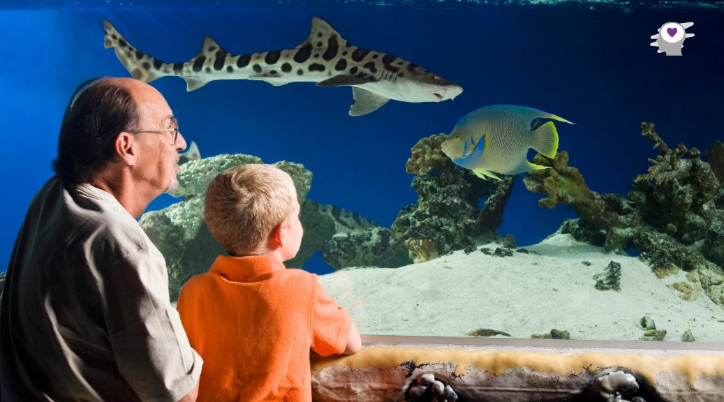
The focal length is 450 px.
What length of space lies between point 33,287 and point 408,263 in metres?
2.13

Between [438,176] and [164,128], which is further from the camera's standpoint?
[438,176]

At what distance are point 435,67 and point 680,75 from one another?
55.1 inches

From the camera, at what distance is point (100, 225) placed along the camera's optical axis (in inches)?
43.3

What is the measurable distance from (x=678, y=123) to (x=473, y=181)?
4.03 feet

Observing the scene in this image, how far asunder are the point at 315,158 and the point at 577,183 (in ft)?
5.30

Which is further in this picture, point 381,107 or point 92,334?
point 381,107

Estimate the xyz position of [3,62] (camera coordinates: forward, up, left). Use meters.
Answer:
(2.76, 0.85, 2.19)

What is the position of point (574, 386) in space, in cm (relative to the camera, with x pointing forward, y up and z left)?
(160, -66, -75)

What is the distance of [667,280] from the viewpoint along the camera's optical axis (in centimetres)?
274

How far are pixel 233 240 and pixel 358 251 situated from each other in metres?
1.54

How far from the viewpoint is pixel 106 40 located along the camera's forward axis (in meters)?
2.74

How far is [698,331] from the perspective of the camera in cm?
240

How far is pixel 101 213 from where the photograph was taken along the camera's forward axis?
1.12 metres

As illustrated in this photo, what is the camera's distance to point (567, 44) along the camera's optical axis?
8.62ft

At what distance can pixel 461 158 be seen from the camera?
8.24 ft

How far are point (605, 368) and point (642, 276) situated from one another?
144 cm

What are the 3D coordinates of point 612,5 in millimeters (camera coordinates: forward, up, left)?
(2529, 1096, -1408)

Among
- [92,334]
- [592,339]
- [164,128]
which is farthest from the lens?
[592,339]

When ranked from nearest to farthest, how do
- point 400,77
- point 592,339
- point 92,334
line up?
point 92,334 → point 592,339 → point 400,77

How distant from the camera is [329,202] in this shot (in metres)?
2.80

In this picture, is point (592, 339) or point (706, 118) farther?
point (706, 118)

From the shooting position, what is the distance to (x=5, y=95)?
9.22 feet
